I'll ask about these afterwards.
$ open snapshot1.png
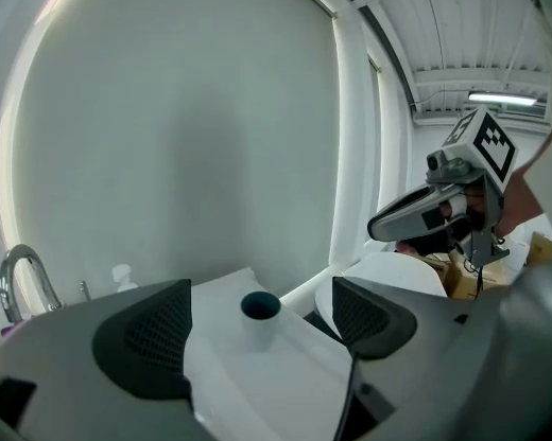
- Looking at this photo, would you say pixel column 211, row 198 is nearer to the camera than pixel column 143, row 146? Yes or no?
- No
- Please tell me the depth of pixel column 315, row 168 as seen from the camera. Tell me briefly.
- 83.4 cm from the camera.
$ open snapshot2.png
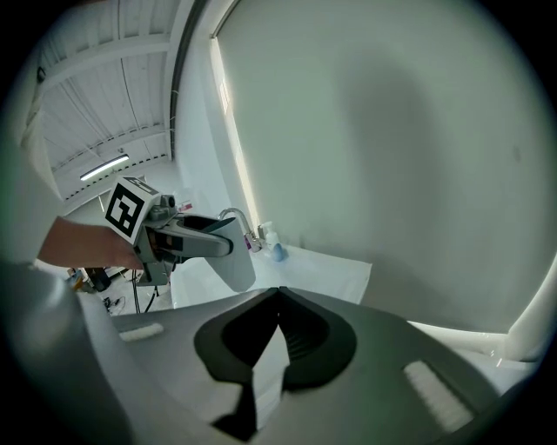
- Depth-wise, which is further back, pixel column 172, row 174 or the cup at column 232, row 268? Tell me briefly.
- My answer is pixel column 172, row 174.
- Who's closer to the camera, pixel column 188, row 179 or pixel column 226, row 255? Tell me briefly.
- Pixel column 226, row 255 is the nearer one.
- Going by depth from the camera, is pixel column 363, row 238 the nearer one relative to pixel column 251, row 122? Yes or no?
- Yes
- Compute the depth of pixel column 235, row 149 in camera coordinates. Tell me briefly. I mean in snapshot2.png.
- 81.1 cm.
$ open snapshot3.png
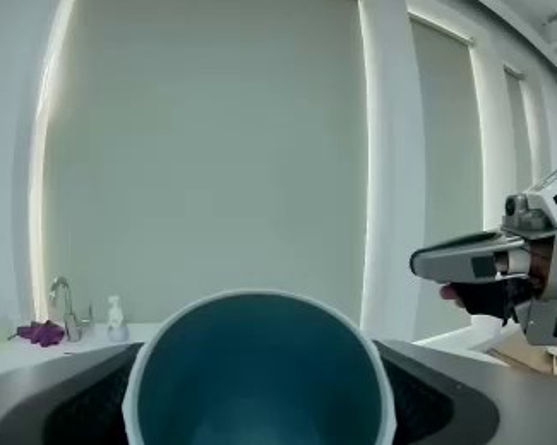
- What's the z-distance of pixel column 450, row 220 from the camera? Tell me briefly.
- Depth: 141.9 cm.
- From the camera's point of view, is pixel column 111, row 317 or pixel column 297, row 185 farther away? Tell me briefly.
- It's pixel column 297, row 185.
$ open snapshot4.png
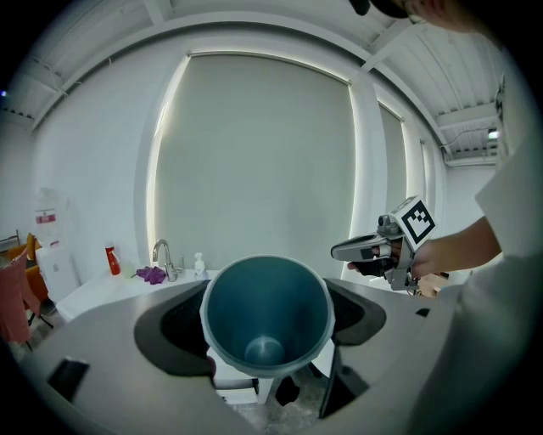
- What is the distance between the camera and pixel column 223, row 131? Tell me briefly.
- Pixel column 223, row 131 sits about 72.1 cm away.
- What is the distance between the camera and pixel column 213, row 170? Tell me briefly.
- About 74.6 cm.
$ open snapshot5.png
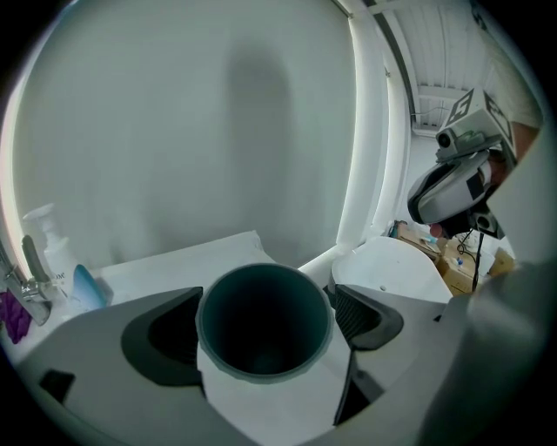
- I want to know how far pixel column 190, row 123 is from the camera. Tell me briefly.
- It's about 24.5 cm away.
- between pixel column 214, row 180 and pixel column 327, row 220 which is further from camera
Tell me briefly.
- Pixel column 327, row 220, I'd say.
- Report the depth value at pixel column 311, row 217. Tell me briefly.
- 65.0 cm.
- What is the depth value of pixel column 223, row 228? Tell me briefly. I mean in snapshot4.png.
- Around 80.2 cm.
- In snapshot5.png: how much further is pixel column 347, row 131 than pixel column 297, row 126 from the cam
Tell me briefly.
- Pixel column 347, row 131 is farther by 18.6 cm.
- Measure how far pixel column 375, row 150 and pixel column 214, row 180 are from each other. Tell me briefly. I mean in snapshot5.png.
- I'd say 86.2 cm.
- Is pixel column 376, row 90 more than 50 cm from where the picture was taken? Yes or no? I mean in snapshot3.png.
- Yes
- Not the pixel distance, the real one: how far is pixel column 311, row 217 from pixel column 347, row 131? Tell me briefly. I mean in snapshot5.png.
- approx 54.6 cm
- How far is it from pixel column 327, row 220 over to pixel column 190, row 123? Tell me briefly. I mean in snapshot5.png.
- About 76.0 cm apart.
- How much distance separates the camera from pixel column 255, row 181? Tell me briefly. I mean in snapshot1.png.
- Its depth is about 61.8 cm.
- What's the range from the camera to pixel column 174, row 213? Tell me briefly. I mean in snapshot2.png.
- The camera is 17.8 cm from pixel column 174, row 213.
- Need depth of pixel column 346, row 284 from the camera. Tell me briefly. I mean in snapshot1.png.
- The camera is 7.6 cm from pixel column 346, row 284.
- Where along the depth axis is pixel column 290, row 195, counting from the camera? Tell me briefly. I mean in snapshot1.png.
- I'd say 75.8 cm.
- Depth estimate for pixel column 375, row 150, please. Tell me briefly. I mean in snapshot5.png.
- Pixel column 375, row 150 sits about 61.2 cm away.
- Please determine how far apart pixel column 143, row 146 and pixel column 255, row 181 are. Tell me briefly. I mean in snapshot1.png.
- Around 40.6 cm, point to point.
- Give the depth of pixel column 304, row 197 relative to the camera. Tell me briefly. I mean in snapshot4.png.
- I'd estimate 87.4 cm.
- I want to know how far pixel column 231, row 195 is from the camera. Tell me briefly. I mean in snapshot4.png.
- I'd estimate 78.7 cm.
